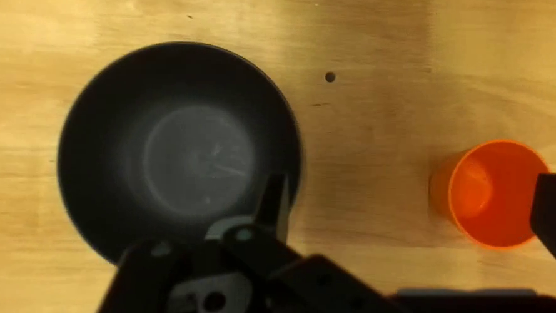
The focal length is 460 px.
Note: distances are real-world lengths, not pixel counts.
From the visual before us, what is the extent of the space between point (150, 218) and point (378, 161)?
0.196 metres

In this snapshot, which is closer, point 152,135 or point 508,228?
point 508,228

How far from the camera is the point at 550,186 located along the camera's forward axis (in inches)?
5.55

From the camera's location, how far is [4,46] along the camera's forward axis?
0.411m

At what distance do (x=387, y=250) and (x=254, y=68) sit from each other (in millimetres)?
194

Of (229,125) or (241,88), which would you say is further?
(229,125)

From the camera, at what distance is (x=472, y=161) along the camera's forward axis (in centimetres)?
39.0

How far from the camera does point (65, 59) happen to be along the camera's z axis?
409mm

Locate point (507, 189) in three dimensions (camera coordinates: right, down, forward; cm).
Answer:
(19.1, 2.8, 36.5)

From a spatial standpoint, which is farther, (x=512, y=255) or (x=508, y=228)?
(x=512, y=255)

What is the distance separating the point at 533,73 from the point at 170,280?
39.5 centimetres

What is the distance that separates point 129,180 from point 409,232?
0.788 ft

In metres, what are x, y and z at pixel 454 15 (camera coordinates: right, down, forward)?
(0.157, -0.126, 0.392)

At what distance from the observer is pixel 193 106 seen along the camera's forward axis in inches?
15.69

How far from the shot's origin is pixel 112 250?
34.3 cm

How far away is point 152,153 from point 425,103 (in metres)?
0.239

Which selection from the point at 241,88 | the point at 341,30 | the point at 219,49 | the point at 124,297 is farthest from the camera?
the point at 341,30

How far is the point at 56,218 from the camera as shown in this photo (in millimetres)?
409

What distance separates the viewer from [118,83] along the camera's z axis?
354mm

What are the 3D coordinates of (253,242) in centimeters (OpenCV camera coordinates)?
(-0.6, 2.1, 11.4)

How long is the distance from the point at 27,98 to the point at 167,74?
0.130 metres

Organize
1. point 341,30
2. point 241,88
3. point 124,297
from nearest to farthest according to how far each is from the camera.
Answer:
point 124,297
point 241,88
point 341,30

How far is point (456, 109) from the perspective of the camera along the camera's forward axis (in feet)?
1.287
